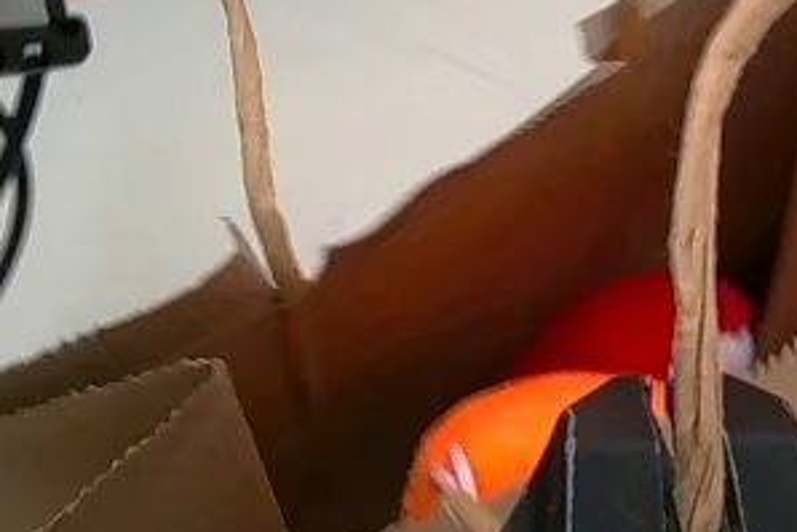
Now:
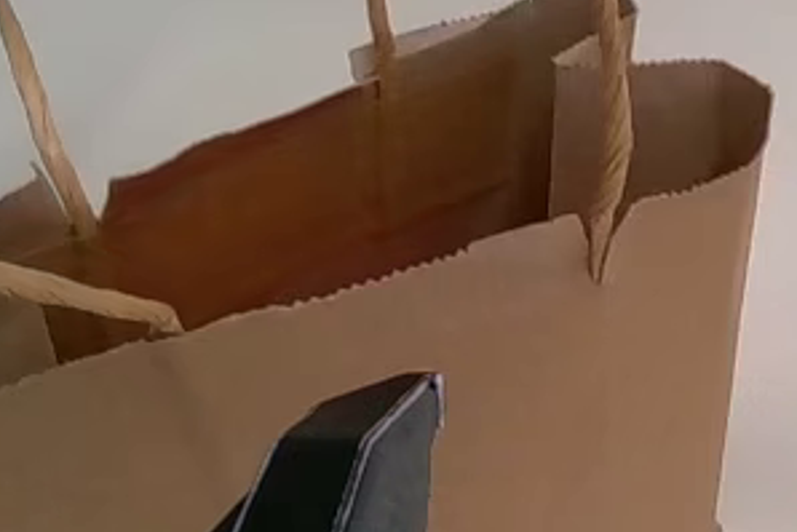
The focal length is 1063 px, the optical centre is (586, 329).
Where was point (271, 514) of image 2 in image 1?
on the gripper
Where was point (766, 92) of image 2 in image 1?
moved
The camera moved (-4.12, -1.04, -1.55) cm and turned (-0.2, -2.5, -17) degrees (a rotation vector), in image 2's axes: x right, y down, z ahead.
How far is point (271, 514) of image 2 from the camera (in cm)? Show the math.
In image 1: it moves with the camera, so can't triangulate
Depth by eye: about 7.0 cm
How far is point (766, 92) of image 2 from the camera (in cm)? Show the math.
In image 1: it moved, so can't triangulate
Depth by eye: about 22.9 cm
